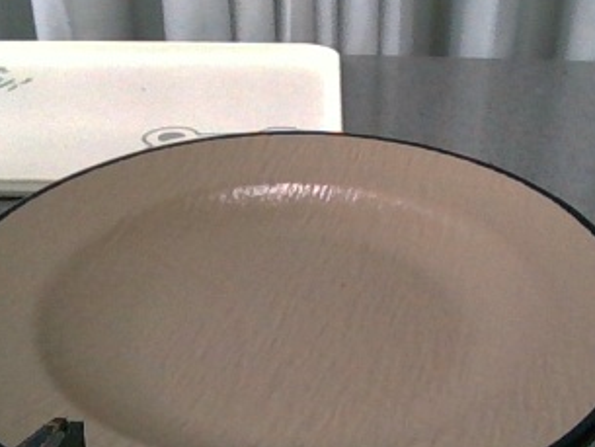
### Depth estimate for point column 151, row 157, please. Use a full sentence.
In this image, the depth of point column 151, row 157 is roughly 13.0 inches.

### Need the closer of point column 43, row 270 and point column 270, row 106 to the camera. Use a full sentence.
Of point column 43, row 270 and point column 270, row 106, nearest the camera position is point column 43, row 270.

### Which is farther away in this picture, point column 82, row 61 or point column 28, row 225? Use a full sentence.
Comparing how far point column 82, row 61 and point column 28, row 225 are from the camera, the farther is point column 82, row 61.

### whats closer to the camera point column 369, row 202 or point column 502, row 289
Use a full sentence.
Of the two, point column 369, row 202 and point column 502, row 289, the one nearest the camera is point column 502, row 289.

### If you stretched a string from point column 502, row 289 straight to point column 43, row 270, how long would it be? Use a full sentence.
The estimated distance from point column 43, row 270 to point column 502, row 289 is 6.3 inches.

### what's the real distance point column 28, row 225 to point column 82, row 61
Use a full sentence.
The distance from point column 28, row 225 to point column 82, row 61 is 14.8 inches.

